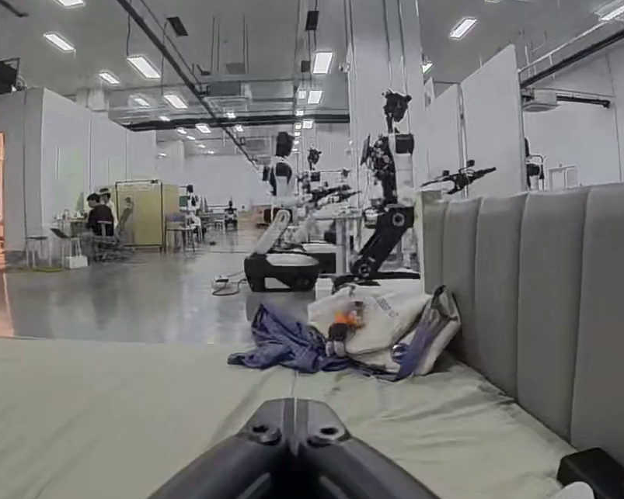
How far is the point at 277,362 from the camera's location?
3.123 feet

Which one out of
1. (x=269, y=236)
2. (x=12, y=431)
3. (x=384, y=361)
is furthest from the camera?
(x=269, y=236)

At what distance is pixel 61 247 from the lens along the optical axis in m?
6.217

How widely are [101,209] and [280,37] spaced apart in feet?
15.097

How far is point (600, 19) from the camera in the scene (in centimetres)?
635.6

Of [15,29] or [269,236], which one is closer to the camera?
[269,236]

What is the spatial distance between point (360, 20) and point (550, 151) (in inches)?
188.17

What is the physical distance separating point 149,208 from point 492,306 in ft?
22.831

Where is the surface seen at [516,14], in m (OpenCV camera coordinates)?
(3.856, -4.307, 6.903)

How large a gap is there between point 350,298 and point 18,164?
23.624ft

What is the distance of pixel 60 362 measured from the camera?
89.6cm

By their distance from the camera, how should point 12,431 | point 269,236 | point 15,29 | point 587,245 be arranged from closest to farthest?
point 587,245, point 12,431, point 269,236, point 15,29

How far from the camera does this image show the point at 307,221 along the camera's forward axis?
4.241m

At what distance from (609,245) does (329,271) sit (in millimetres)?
4218

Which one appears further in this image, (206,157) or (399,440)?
(206,157)

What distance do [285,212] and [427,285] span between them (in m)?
3.332

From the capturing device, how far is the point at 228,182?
7432 millimetres

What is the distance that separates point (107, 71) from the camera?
7.326m

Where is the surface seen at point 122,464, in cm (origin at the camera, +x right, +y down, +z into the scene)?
(-25.2, 29.5, 51.9)

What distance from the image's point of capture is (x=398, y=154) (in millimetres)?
2523

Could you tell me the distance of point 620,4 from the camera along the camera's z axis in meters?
5.949

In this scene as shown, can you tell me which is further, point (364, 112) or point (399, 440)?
point (364, 112)

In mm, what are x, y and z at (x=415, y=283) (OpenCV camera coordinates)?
(636, 213, 2675)
